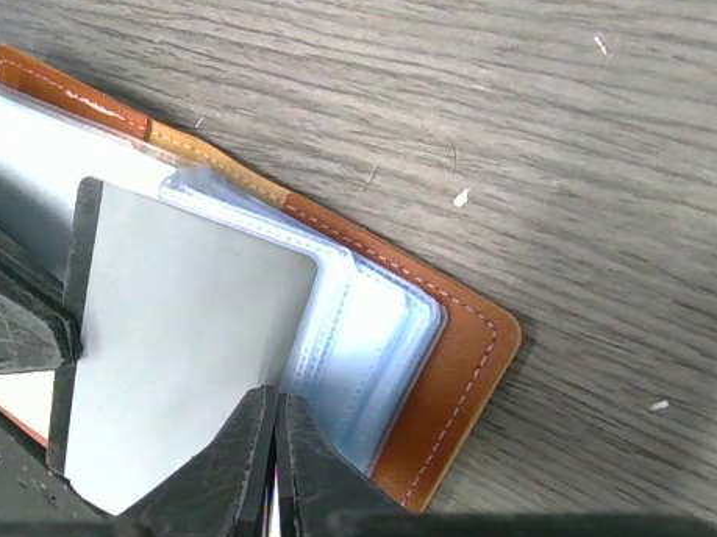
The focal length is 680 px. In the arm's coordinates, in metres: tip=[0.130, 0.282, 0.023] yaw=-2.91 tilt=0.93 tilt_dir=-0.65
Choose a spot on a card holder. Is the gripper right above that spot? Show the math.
Card holder: pixel (472, 355)
Going straight down, the gripper lands at: (303, 397)
Gap right in the image ≈ 0.042 m
Gap up in the image ≈ 0.018 m
Image right, in the arm's axes = (cos(yaw), sin(yaw)) = (cos(-2.91), sin(-2.91)) = (-0.973, -0.230)
Image up, in the arm's axes = (-sin(yaw), cos(yaw)) = (0.230, -0.973)
Move = gap right · image right + gap up · image up = 0.042 · (-0.973, -0.230) + 0.018 · (0.230, -0.973) = (-0.037, -0.027) m
Target = tip + move = (0.130, 0.282) + (-0.037, -0.027) = (0.093, 0.255) m
Length of the move = √((-0.037)² + (-0.027)²) = 0.046 m
Lined up (within 0.02 m)? 0.046 ≥ 0.02, so no
